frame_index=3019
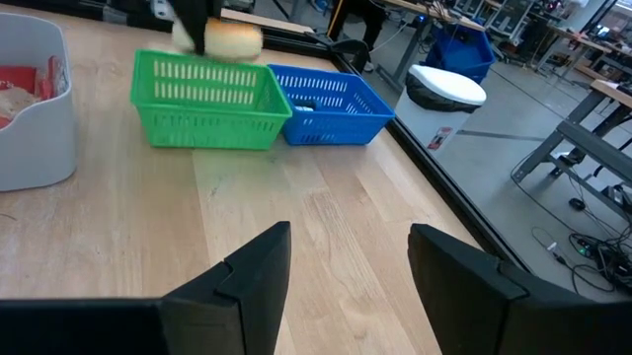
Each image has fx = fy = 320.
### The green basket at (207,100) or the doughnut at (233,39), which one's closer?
The doughnut.

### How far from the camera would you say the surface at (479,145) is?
271.2 centimetres.

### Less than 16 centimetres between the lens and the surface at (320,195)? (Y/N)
N.

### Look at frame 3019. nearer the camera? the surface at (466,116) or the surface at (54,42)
The surface at (54,42).

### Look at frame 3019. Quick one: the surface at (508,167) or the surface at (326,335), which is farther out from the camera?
The surface at (508,167).

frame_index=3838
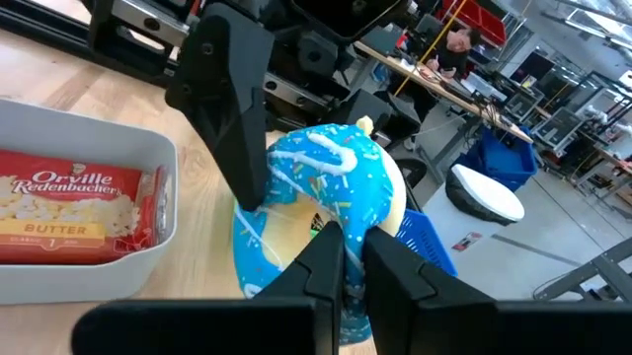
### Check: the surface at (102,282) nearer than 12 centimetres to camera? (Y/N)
N.

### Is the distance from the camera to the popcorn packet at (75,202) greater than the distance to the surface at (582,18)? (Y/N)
N.

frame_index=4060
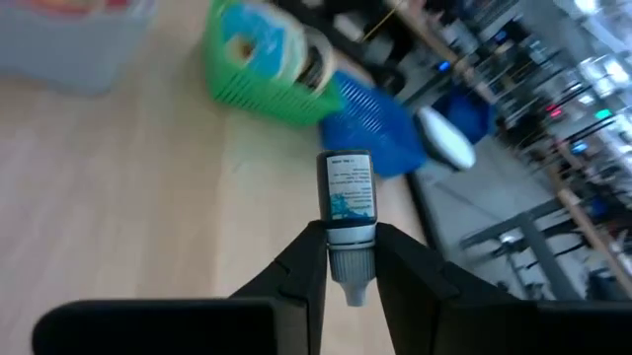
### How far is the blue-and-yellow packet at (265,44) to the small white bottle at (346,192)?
24.1 centimetres.

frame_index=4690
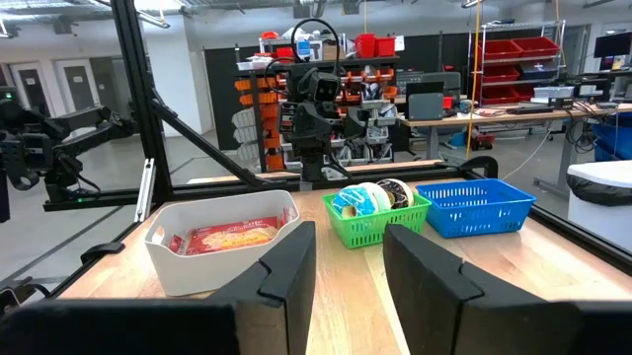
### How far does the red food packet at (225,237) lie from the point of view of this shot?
45.0 centimetres.

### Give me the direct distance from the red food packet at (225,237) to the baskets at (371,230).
21.3 centimetres.

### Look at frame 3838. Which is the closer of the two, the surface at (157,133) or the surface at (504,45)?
The surface at (157,133).

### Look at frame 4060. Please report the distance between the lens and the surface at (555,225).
250.7 centimetres.

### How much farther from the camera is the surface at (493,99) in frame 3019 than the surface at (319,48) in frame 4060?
344.1 centimetres.

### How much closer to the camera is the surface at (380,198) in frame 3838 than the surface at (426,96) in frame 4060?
305.7 centimetres.

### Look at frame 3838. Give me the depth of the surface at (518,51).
471.2 centimetres.

